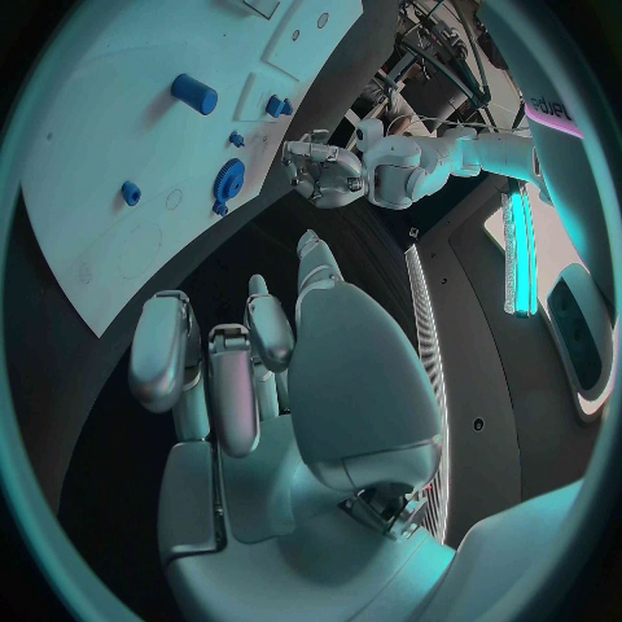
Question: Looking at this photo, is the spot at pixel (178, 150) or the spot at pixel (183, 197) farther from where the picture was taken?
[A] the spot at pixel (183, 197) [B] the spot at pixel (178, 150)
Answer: A

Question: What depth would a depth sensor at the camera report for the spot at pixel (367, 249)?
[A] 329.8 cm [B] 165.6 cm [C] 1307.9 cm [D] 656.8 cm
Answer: B

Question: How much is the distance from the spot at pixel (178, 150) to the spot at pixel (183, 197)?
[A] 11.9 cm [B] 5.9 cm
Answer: B

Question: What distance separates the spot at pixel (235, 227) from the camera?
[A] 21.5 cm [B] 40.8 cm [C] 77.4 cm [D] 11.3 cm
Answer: B

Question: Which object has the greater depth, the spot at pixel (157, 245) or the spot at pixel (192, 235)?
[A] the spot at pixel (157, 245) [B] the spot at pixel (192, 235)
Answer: B

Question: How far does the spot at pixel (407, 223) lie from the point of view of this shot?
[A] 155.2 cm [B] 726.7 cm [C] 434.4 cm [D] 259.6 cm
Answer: D

